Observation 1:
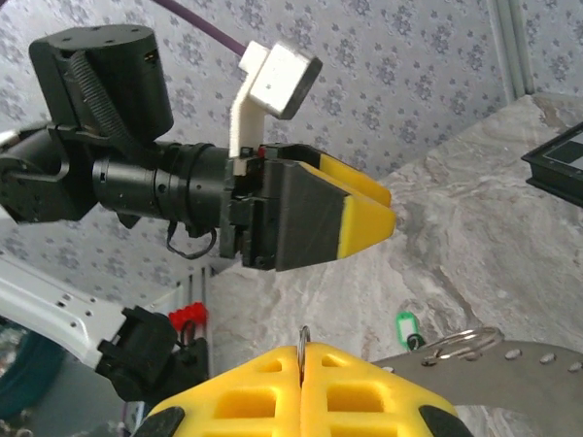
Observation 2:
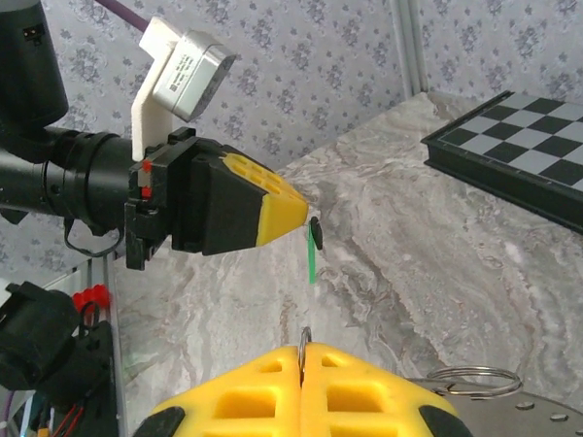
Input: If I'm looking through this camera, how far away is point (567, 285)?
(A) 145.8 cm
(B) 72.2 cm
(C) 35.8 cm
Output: (C)
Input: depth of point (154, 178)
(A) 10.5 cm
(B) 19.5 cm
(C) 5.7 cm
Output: (B)
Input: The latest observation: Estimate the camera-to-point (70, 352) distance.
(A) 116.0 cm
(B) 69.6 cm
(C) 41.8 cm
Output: (C)
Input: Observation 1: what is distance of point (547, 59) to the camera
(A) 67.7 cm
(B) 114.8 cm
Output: (A)
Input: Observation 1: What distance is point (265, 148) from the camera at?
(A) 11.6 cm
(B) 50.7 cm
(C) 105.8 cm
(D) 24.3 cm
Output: (D)
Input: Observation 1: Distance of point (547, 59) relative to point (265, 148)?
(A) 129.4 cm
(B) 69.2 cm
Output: (B)
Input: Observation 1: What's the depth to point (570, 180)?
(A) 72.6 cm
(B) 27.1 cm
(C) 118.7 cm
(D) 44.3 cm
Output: (D)
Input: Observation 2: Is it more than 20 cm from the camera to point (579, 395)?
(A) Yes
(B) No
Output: (A)
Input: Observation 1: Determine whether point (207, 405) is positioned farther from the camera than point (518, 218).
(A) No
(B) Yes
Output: (A)
